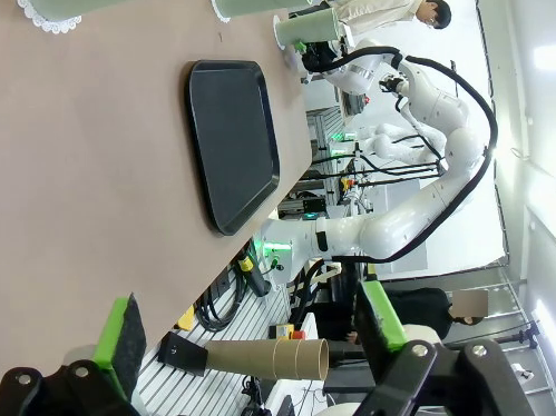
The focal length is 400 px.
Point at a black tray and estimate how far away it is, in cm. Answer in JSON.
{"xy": [226, 92], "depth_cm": 70.6}
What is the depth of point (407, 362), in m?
0.09
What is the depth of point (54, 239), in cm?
29.7
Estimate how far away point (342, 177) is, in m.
2.70
